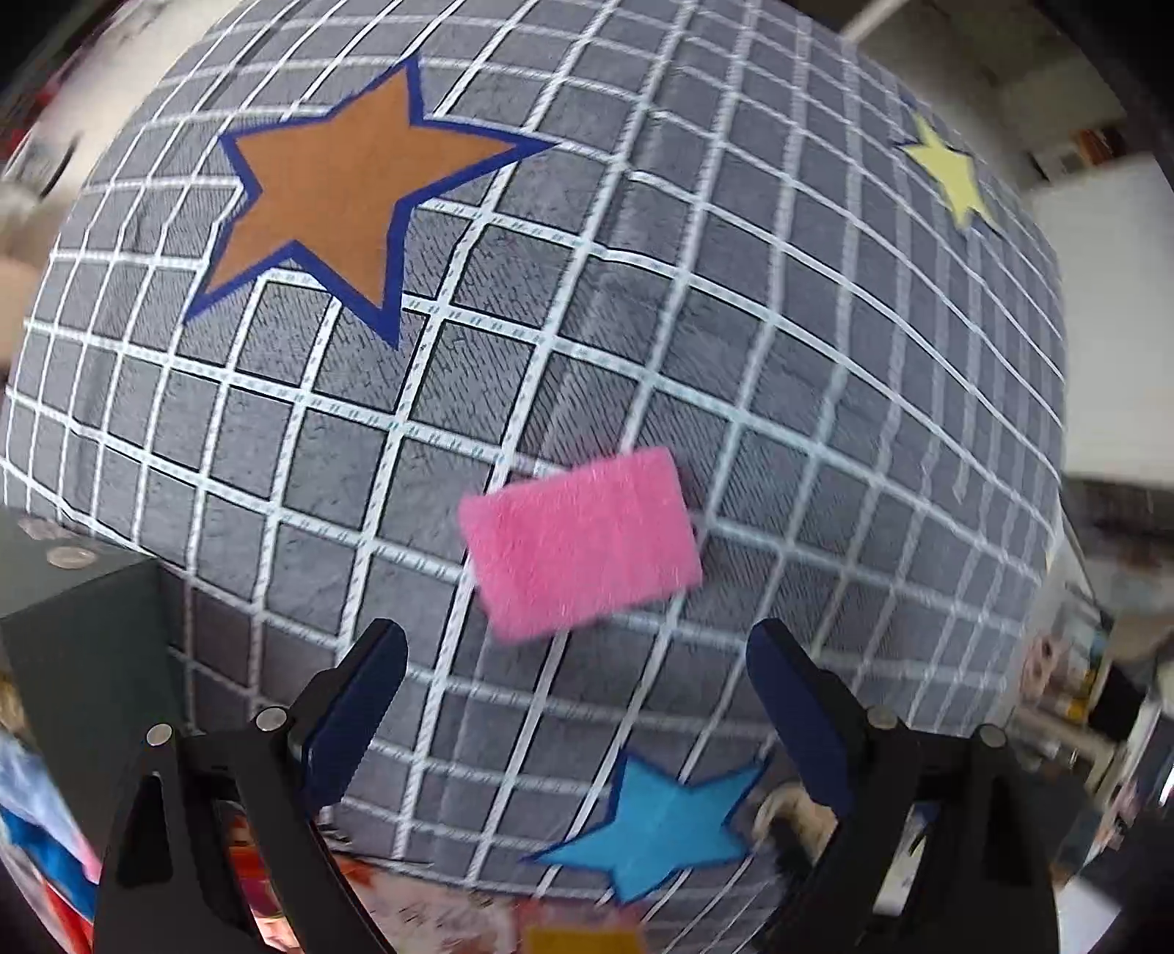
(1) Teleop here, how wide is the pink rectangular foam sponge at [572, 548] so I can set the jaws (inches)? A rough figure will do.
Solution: I'd put it at 2 in.
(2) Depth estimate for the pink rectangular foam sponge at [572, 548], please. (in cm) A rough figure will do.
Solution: It's roughly 13 cm from the lens.
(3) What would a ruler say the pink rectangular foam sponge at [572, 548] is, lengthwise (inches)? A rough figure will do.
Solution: around 3 in
